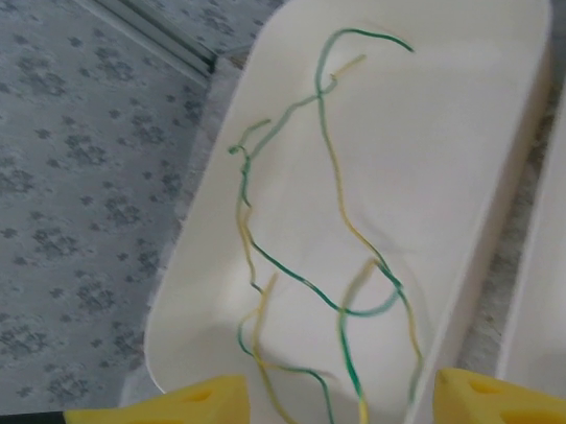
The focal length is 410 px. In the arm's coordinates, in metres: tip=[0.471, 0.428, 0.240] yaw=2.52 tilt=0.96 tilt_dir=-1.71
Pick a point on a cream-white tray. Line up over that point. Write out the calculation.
Cream-white tray: pixel (470, 111)
Spot straight below the gripper: (524, 388)
Offset right in the image ~ -0.002 m
Offset up in the image ~ 0.205 m
Image right, in the arm's axes = (cos(yaw), sin(yaw)) = (cos(2.52), sin(2.52)) = (-0.813, 0.582)
Image up, in the arm's axes = (-sin(yaw), cos(yaw)) = (-0.582, -0.813)
Move = offset right * image right + offset up * image up = -0.002 * (-0.813, 0.582) + 0.205 * (-0.582, -0.813) = (-0.118, -0.168) m
New position = tip + move = (0.471, 0.428) + (-0.118, -0.168) = (0.353, 0.260) m
Distance to move = sqrt((-0.118)**2 + (-0.168)**2) = 0.205 m
Lined up already (within 0.02 m)? 0.205 >= 0.02, so no
